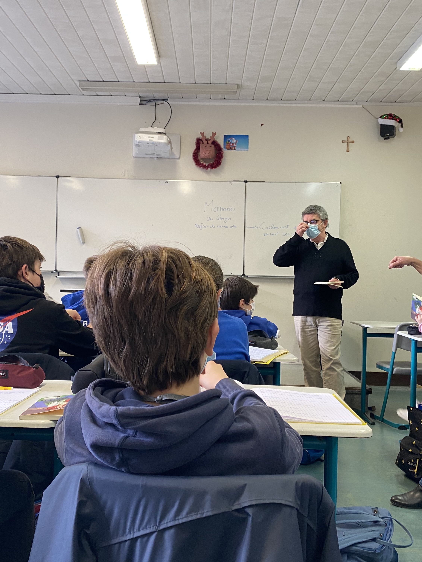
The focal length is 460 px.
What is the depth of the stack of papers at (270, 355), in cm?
224.2
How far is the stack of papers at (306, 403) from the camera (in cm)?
138.5
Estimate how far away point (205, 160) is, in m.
4.512
